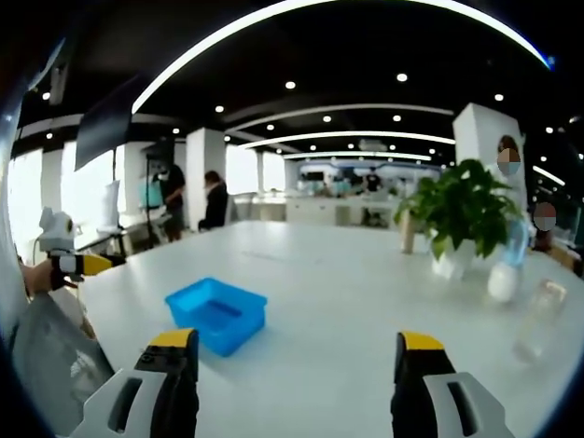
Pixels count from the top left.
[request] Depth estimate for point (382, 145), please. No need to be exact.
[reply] 179 in.
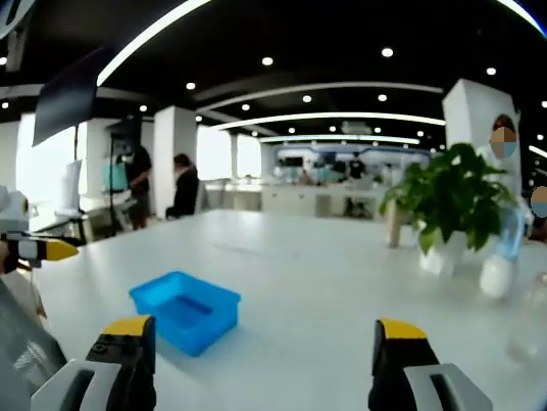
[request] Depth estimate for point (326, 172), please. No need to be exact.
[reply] 186 in.
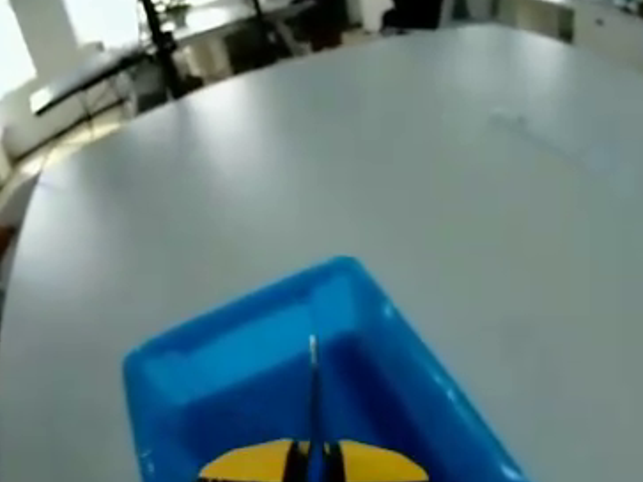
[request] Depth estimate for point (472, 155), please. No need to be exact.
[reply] 13 in.
